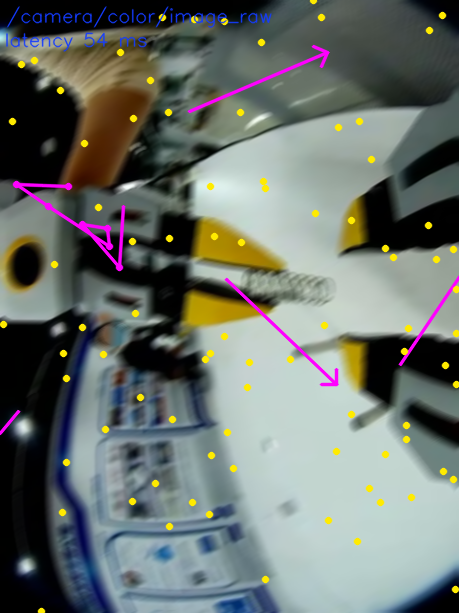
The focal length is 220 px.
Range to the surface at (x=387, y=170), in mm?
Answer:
Around 130 mm.
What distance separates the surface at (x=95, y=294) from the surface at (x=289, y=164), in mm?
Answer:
Looks like 315 mm.
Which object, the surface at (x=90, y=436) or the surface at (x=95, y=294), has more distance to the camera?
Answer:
The surface at (x=90, y=436).
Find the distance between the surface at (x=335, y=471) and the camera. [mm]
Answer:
208 mm from the camera.
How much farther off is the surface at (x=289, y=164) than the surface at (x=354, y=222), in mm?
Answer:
Around 201 mm deeper.
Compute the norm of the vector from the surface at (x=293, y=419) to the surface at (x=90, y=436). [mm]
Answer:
Estimated: 2398 mm.
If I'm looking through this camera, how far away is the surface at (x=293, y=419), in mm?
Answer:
I'd say 320 mm.
